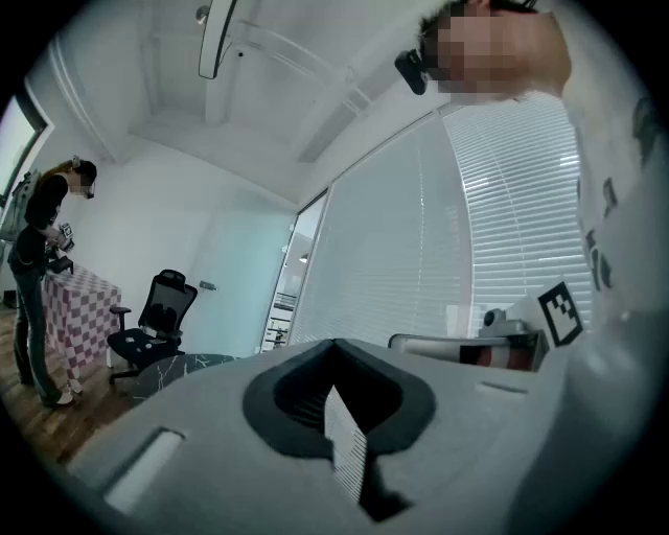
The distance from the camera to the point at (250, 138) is 2.03 metres.
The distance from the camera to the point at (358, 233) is 0.97 metres.
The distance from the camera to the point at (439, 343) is 0.10 metres.
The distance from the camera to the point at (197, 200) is 1.58 metres.
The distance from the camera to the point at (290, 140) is 2.24 metres.
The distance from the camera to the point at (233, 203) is 1.86 metres.
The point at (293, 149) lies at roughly 2.42 metres from the camera.
